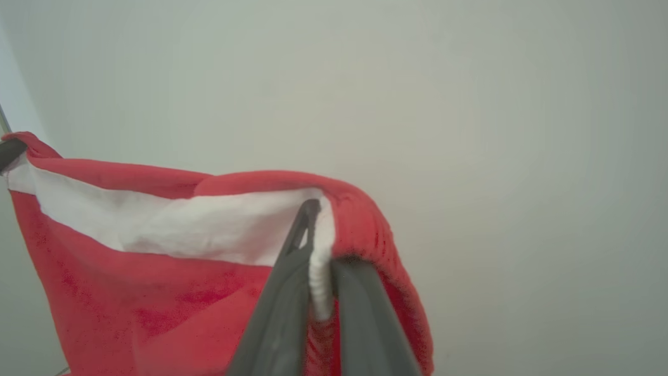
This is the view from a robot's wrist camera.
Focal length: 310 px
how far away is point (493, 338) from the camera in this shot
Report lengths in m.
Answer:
0.41 metres
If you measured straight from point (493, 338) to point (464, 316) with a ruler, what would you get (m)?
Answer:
0.04 metres
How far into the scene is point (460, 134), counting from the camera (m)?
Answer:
0.37 metres
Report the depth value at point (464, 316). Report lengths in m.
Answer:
0.42 metres
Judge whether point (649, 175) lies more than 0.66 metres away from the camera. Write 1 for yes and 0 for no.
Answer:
0
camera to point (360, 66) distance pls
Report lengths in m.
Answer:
0.41 metres
